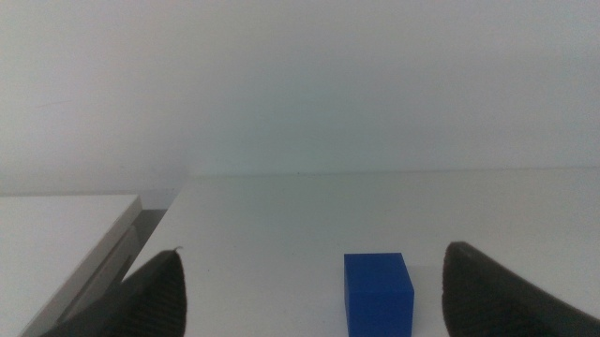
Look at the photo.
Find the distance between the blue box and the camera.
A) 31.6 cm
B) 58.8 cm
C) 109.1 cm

A

